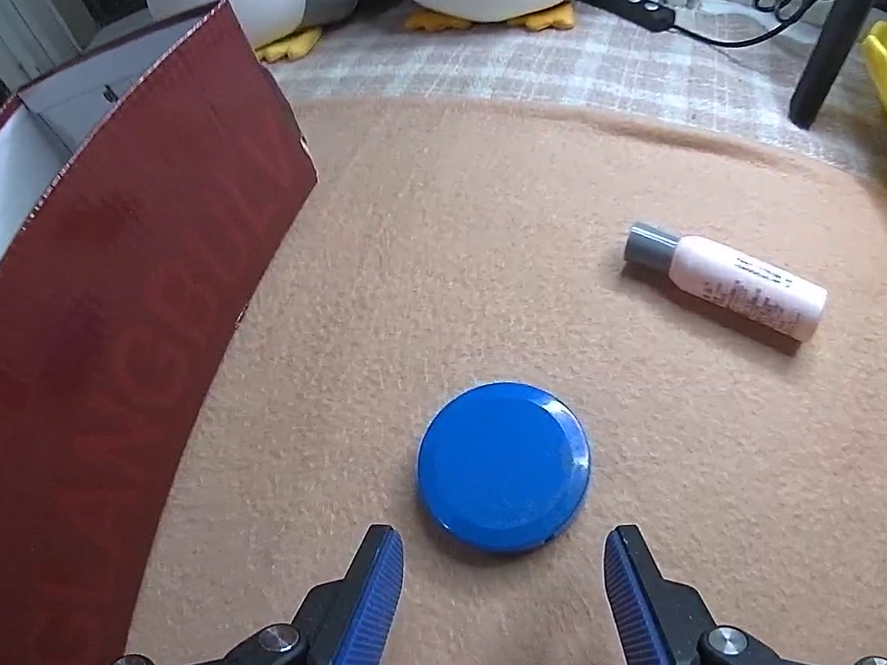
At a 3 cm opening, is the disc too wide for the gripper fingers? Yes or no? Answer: Yes.
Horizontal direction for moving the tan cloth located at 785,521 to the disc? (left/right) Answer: Left.
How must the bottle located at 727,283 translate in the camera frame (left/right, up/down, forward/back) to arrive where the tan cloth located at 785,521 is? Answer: Right 1.4 cm, down 7.6 cm, back 1.5 cm.
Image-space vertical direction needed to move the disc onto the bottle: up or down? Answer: Up.
